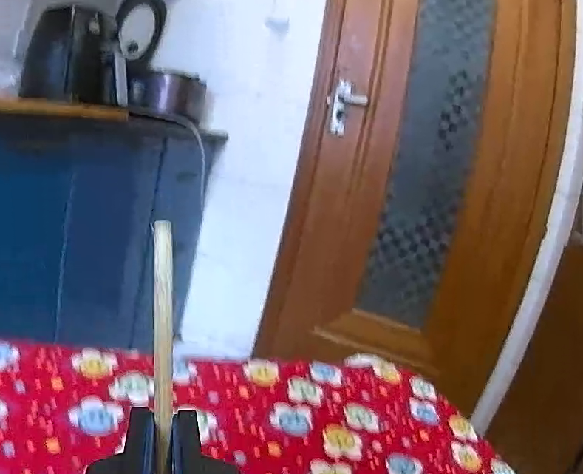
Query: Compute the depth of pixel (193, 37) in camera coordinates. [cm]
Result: 148.9 cm from the camera.
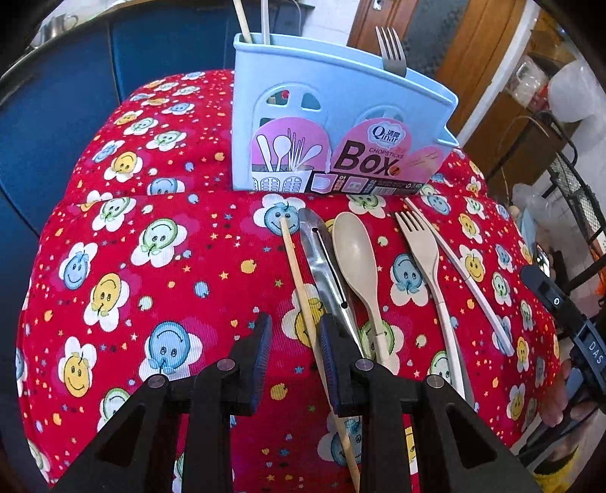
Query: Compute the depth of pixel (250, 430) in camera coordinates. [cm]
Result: 9.5 cm from the camera.
